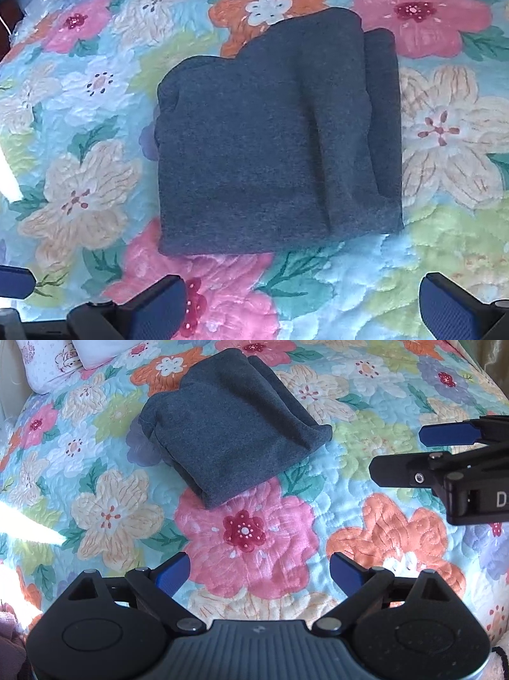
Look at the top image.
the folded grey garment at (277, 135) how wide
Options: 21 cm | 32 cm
21 cm
